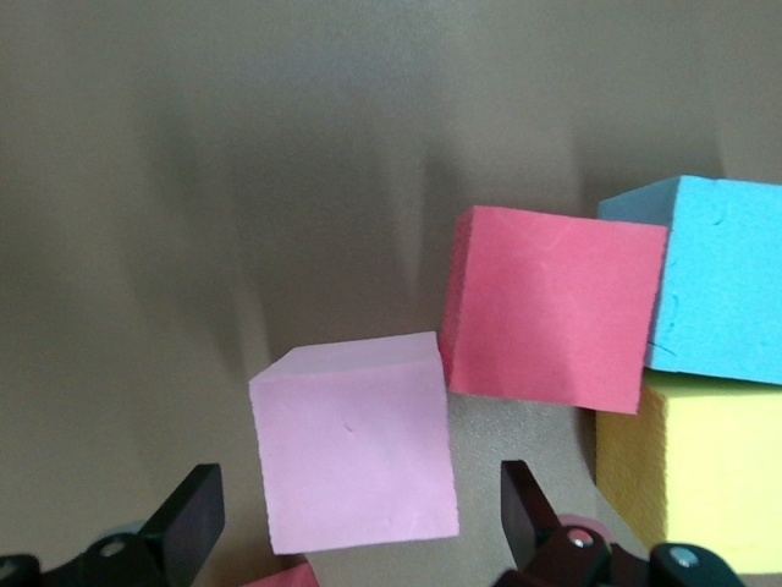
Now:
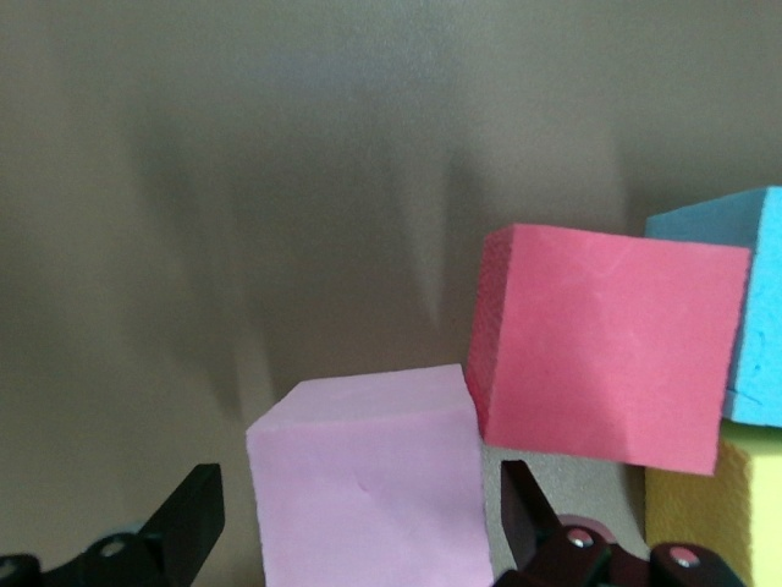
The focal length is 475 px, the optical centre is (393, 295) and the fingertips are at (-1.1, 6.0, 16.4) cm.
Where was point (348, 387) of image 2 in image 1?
[336, 350]
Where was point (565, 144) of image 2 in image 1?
[527, 137]
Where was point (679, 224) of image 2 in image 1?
[621, 207]
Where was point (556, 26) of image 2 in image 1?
[520, 31]
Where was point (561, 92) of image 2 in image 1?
[524, 90]
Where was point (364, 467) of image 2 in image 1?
[349, 411]
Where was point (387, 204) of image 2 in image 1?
[371, 190]
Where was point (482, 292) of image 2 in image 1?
[453, 267]
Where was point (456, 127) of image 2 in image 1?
[432, 121]
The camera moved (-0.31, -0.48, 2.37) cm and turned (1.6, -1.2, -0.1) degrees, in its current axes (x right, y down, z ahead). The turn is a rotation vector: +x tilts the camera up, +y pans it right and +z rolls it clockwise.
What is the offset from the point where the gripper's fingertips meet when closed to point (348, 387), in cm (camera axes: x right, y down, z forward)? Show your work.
Match in image 1: (336, 350)
Lens distortion: small
Corrected for the turn = (336, 350) rotated by (-1.6, 1.2, 0.1) degrees = (346, 363)
Parallax in y = 363 - 387 = -24 px
Pixels from centre = 363 - 295 = 68 px
Depth = (focal length * move down - pixels from centre * move ahead) / parallax = (475 * (-0.48) - 68 * 2.37) / (-24) = (-228 - 161.16) / (-24) = -389.16 / (-24) = 16.2 cm
Right of the camera = (x - centre x) * depth / focal length = (348 - 393) * 16.2 / 475 = -1.5 cm
Down from the camera = (y - centre y) * depth / focal length = (387 - 295) * 16.2 / 475 = 3.1 cm
Offset = (right, down, depth) - fingertips = (-1.5, 3.1, 16.2) - (-1.1, 6.0, 16.4) = (-0.4, -2.9, -0.2) cm
Between the fingers? no
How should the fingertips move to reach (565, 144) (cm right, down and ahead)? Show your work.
Match in image 1: (527, 137)
Lens distortion: small
Corrected for the turn = (527, 137) rotated by (-1.6, 1.2, 0.1) degrees = (537, 151)
Parallax in x = 537 - 565 = -28 px
Pixels from centre = 537 - 393 = 144 px
Depth = (focal length * move right - pixels from centre * move ahead) / parallax = (475 * (-0.31) - 144 * 2.37) / (-28) = (-147.25 - 341.28) / (-28) = -488.53 / (-28) = 17.4 cm
Right of the camera = (x - centre x) * depth / focal length = (565 - 393) * 17.4 / 475 = 6.3 cm
Down from the camera = (y - centre y) * depth / focal length = (144 - 295) * 17.4 / 475 = -5.5 cm
Offset = (right, down, depth) - fingertips = (6.3, -5.5, 17.4) - (-1.1, 6.0, 16.4) = (7.4, -11.5, 1.0) cm
Between the fingers? no
